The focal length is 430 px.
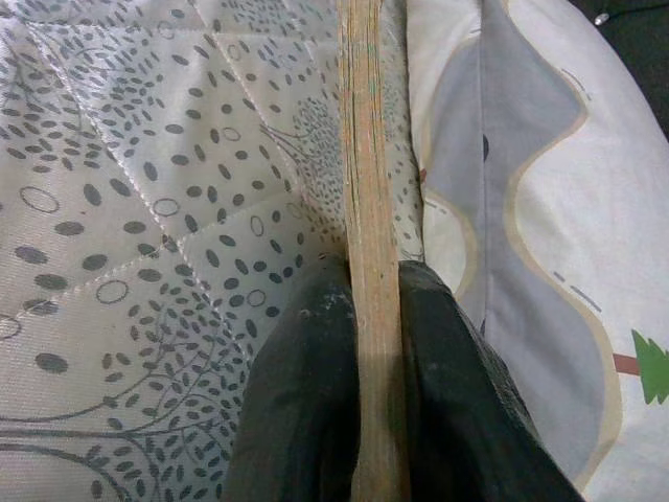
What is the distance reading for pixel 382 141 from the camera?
93 millimetres

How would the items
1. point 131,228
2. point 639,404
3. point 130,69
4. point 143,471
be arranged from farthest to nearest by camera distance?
point 639,404 → point 130,69 → point 131,228 → point 143,471

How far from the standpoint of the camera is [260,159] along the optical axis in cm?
23.3

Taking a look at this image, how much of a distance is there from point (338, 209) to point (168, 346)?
0.151 meters

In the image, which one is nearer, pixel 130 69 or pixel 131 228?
pixel 131 228

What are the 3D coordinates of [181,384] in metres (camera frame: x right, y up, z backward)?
(-0.058, -0.049, -0.157)

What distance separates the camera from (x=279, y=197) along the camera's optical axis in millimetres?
235

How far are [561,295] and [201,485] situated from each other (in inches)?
9.02

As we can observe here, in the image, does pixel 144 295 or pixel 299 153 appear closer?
pixel 144 295

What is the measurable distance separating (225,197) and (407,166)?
229 mm

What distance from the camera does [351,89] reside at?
3.90 inches

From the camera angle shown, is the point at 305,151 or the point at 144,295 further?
the point at 305,151

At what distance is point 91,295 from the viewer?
0.144 metres

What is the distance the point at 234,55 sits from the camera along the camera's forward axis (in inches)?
9.70

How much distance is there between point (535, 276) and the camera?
0.913 ft

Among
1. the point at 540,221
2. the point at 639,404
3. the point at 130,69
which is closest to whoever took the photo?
the point at 130,69

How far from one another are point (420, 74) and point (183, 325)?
13.55 inches

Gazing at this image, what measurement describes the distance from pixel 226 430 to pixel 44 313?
77 mm

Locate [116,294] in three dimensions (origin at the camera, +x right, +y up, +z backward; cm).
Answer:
(-7.9, -1.5, -15.0)

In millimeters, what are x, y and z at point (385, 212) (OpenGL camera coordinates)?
(9, 7, -83)

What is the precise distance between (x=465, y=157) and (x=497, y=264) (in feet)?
0.319

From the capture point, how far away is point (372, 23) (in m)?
0.108

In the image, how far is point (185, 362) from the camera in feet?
0.529
